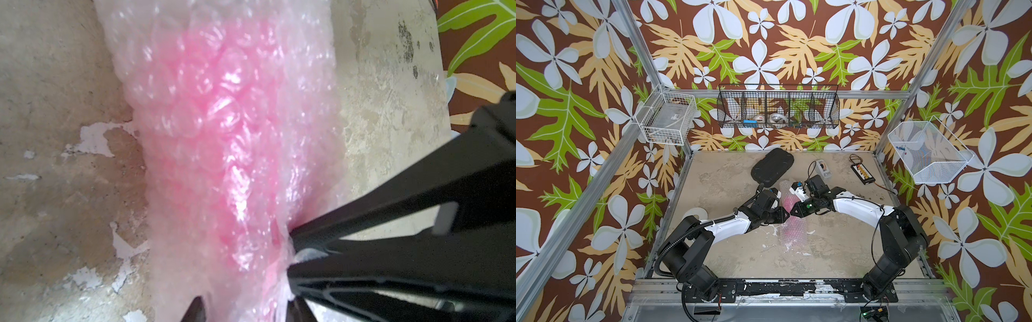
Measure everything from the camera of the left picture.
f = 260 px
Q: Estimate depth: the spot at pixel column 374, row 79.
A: ~321 millimetres.
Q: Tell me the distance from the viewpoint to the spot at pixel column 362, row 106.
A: ~299 millimetres.
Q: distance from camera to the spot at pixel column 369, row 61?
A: ~317 millimetres.
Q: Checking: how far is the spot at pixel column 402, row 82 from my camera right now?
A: ~374 millimetres.
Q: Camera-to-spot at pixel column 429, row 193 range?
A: ~88 millimetres.
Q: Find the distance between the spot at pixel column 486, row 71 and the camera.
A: ~505 millimetres.
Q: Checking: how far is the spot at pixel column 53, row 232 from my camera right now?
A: ~114 millimetres.
